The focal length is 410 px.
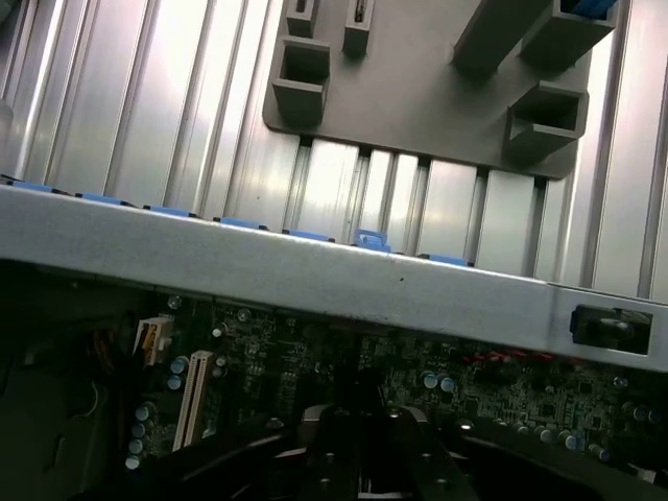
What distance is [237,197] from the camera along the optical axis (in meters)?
0.27

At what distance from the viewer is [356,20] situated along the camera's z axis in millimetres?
250

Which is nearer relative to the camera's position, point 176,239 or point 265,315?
point 176,239

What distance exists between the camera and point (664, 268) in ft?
0.88

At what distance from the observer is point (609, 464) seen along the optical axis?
9.40 inches

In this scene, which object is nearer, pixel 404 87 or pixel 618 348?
pixel 618 348

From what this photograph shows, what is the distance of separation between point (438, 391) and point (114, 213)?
0.20 m

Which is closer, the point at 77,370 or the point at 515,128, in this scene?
the point at 77,370

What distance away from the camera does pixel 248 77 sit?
0.27 metres

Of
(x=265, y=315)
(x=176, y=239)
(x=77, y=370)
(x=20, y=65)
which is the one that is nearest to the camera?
(x=176, y=239)

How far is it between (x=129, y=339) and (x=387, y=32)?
25.0 centimetres

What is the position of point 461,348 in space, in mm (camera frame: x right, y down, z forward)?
(76, 54, 241)

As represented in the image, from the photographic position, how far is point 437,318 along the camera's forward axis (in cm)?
9.6

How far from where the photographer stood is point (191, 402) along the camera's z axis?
0.751ft

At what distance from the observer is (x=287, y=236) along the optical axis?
9.6 centimetres

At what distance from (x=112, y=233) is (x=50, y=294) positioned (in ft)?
0.28

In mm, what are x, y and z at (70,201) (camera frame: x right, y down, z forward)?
(-62, -13, 95)

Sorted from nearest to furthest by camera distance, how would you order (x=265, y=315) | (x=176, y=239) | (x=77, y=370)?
(x=176, y=239)
(x=77, y=370)
(x=265, y=315)

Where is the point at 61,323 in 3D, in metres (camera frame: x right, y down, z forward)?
(-0.111, 0.028, 0.166)

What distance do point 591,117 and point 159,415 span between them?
1.104 feet

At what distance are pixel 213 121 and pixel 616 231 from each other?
0.28 metres

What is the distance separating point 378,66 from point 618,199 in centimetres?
18.4

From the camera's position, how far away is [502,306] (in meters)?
0.10
